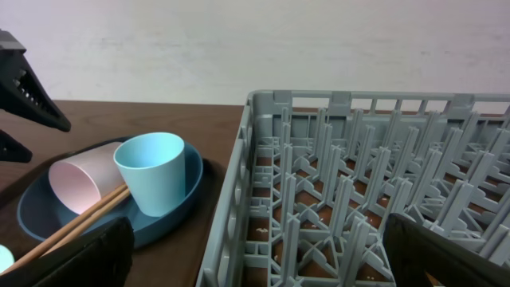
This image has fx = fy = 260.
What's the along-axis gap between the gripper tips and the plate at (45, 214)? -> roughly 158 millimetres
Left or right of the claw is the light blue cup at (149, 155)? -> left
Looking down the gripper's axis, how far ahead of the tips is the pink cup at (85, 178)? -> roughly 178 millimetres
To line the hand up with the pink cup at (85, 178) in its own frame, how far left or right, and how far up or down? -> left: 193 millimetres, then down: 89 millimetres
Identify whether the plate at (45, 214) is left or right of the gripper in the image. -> left
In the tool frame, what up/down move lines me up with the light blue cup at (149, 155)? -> down: 74 millimetres
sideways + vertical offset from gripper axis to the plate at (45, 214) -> left: 239 millimetres, then down: 126 millimetres
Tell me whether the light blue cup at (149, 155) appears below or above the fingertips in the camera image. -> above
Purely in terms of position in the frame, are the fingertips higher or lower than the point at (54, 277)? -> higher
